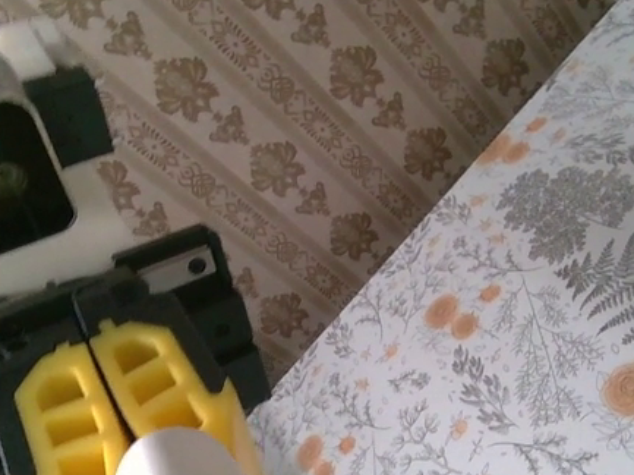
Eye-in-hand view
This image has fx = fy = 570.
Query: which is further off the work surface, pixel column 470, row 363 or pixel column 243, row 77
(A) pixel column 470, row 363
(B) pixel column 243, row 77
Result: (B) pixel column 243, row 77
